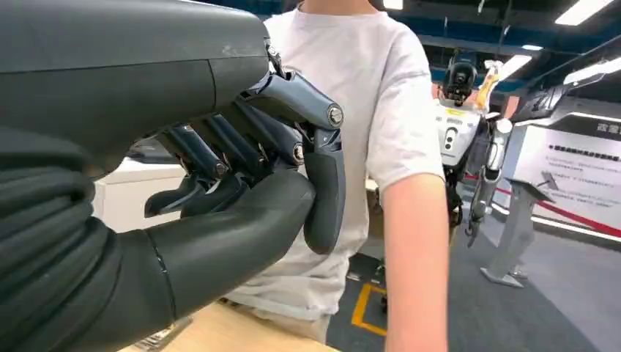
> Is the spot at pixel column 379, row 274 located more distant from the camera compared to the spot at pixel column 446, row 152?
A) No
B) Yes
B
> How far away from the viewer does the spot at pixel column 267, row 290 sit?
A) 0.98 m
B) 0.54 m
B
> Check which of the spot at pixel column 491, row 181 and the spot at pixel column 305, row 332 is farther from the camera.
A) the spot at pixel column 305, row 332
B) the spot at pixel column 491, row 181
B
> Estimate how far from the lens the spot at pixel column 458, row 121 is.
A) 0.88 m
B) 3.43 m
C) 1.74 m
C
